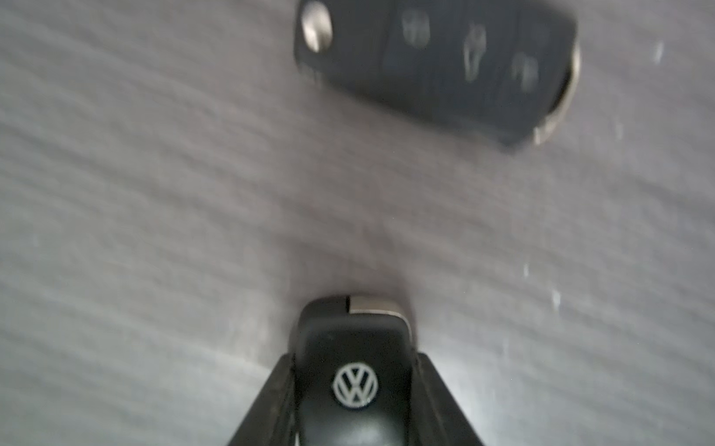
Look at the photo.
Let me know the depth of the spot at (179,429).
0.101m.
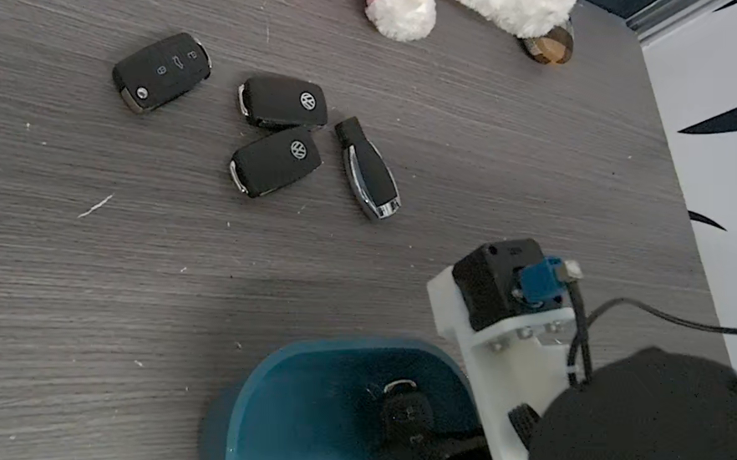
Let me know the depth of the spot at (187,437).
0.297m.
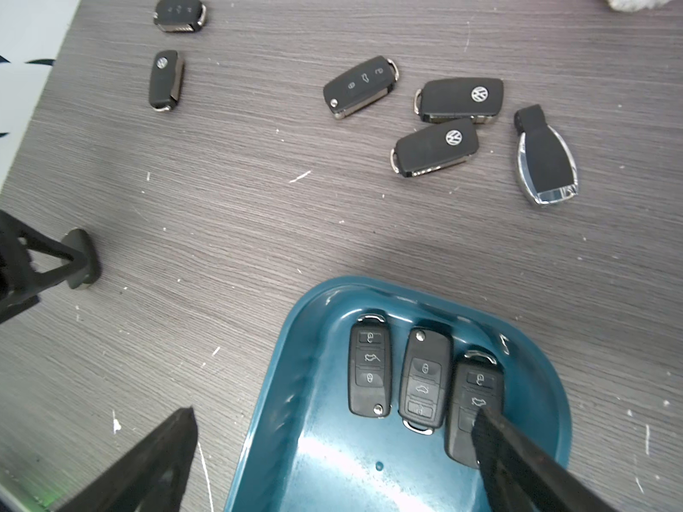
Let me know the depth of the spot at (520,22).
0.248m.
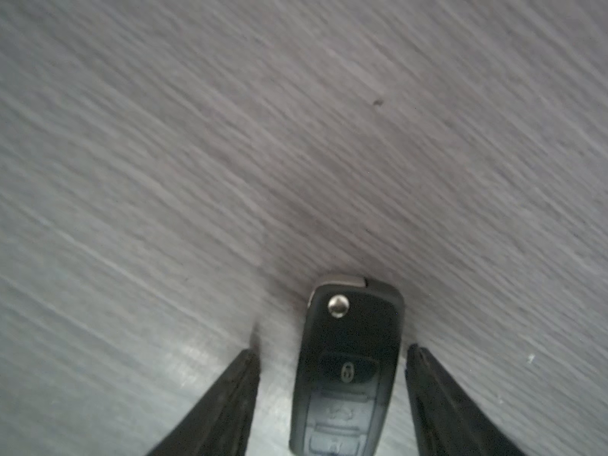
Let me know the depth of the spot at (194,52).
0.086m.
